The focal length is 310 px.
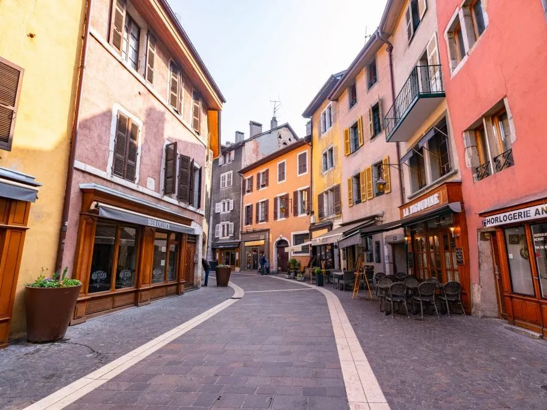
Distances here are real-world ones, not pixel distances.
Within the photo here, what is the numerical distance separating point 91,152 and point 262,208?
779 inches

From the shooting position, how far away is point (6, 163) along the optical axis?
553 cm

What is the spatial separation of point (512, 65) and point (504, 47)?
1.80 feet

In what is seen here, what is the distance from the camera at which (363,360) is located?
423 centimetres

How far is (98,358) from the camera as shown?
181 inches

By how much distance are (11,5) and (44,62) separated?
1007 mm

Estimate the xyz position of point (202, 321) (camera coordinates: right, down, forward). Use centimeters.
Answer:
(-160, 264, 697)

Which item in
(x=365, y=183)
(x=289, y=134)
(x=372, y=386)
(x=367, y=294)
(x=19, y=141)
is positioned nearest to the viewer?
(x=372, y=386)

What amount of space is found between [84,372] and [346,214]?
14.1m

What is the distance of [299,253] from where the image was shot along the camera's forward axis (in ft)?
72.3

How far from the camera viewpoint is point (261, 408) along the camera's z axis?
9.67 ft

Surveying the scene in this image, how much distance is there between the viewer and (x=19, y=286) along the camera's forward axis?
5.74 metres

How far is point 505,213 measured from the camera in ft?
19.4

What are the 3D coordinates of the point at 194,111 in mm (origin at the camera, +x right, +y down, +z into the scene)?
(-3453, -4072, 13467)

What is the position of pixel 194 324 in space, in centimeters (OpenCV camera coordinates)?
(-170, 259, 668)

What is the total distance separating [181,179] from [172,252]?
2.78 m

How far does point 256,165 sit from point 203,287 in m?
15.7

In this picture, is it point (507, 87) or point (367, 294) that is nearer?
point (507, 87)

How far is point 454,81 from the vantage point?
835 cm

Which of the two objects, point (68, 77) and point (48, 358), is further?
point (68, 77)

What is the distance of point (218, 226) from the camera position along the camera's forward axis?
32215 millimetres

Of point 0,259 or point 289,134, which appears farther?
point 289,134

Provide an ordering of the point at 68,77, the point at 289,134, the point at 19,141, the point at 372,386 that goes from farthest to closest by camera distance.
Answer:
the point at 289,134 → the point at 68,77 → the point at 19,141 → the point at 372,386
